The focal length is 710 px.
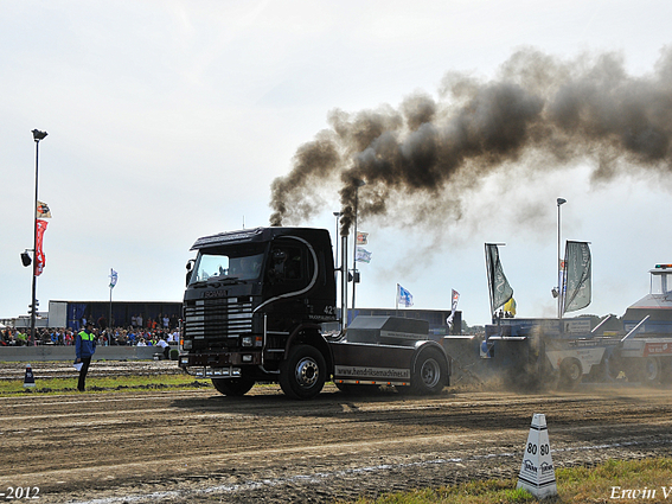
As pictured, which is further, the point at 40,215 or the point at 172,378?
the point at 40,215

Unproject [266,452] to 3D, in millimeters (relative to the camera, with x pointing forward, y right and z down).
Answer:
(8098, -803, 2298)

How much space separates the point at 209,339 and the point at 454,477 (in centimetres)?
820

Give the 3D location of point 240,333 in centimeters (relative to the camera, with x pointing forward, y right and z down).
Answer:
(1377, -187, 160)

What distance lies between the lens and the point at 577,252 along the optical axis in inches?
1151

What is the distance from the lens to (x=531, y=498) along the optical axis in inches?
241

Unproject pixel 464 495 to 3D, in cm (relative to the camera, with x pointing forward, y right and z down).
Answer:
(628, 114, 216)

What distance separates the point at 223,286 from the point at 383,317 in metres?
4.10

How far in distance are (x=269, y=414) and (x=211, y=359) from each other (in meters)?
2.76

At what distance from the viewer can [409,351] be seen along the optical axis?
53.4 feet

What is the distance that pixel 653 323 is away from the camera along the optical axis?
2342 centimetres

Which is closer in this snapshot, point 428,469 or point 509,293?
point 428,469

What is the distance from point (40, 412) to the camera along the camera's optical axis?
11.8 meters

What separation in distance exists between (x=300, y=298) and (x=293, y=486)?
791 cm

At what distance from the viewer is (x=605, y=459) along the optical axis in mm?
8083

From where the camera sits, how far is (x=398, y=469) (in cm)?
731

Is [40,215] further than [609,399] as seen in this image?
Yes

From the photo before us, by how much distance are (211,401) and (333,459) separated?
684 centimetres

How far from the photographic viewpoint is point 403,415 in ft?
38.8

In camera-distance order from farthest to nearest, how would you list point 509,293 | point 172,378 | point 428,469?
1. point 509,293
2. point 172,378
3. point 428,469

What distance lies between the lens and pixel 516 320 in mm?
19443

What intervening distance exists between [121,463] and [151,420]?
11.1 feet

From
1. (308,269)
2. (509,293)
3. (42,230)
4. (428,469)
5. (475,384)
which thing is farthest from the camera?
(42,230)
